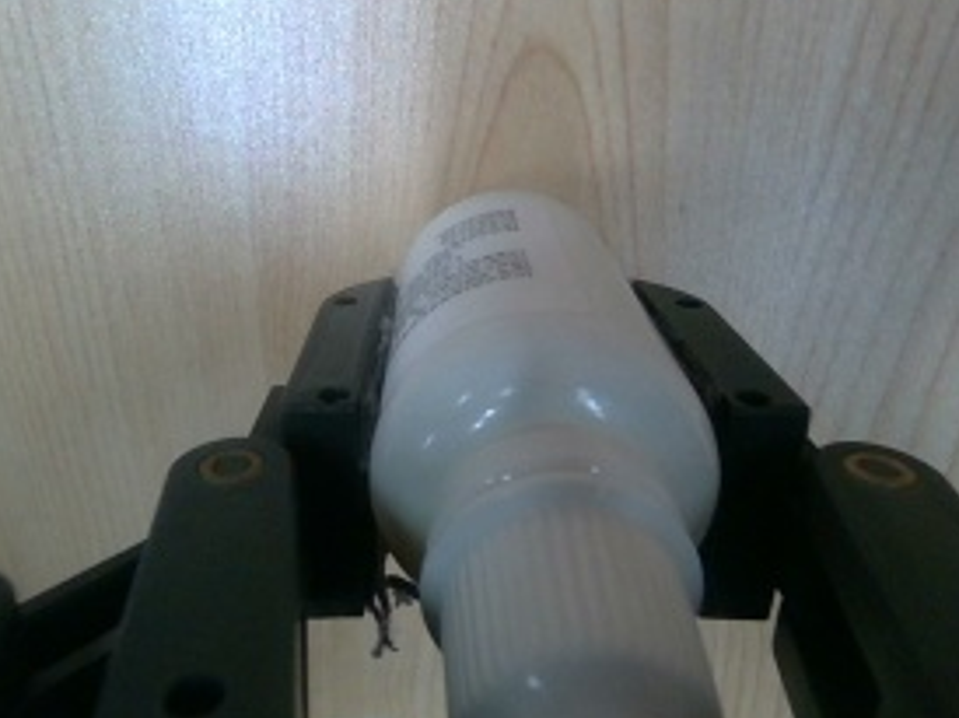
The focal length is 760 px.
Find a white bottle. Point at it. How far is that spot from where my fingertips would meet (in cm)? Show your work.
Where the fingertips would meet: at (492, 369), depth ~ 11.2 cm
White bottle: at (544, 450), depth ~ 6.6 cm
Forward = object depth - fingertip depth = 6.6 - 11.2 = -4.6 cm
Right of the fingertips ~ 0.1 cm
Down from the fingertips ~ 0.4 cm
Distance = sqrt(forward**2 + right**2 + down**2) = sqrt((-4.6)**2 + 0.1**2 + 0.4**2) = 4.6 cm
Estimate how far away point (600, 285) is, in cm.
8.3
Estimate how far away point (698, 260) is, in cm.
12.6
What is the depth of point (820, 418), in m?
0.14
